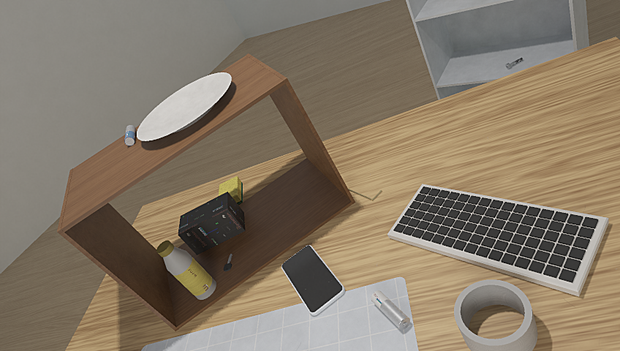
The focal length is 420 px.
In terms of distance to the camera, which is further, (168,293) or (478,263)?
(168,293)

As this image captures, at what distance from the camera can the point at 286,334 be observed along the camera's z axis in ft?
2.322

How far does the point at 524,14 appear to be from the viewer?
5.559ft

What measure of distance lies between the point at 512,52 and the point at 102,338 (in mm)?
1751

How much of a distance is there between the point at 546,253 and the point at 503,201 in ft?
0.401

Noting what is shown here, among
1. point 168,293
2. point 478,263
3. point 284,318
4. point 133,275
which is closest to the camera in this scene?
point 478,263

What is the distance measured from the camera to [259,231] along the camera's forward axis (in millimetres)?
938

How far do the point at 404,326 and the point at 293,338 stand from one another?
18.9 centimetres

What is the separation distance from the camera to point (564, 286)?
551 mm

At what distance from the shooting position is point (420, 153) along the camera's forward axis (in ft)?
2.949

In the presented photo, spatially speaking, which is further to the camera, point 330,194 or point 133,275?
point 330,194

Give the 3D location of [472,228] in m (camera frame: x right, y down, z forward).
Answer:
(0.260, 0.085, 0.677)

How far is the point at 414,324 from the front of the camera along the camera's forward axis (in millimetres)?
620

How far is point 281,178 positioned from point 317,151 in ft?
0.751

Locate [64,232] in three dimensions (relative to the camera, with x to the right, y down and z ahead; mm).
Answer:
(-389, 90, 670)

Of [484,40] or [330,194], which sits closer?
[330,194]

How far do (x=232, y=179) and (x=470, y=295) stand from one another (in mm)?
705

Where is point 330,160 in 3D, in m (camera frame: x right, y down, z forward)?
(0.040, -0.029, 0.810)

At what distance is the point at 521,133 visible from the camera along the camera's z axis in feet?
2.653

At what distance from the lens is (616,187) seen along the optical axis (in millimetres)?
637

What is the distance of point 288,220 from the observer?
92.0cm

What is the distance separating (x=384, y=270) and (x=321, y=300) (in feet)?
0.389

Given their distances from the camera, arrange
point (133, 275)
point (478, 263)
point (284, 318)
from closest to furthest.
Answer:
1. point (478, 263)
2. point (284, 318)
3. point (133, 275)
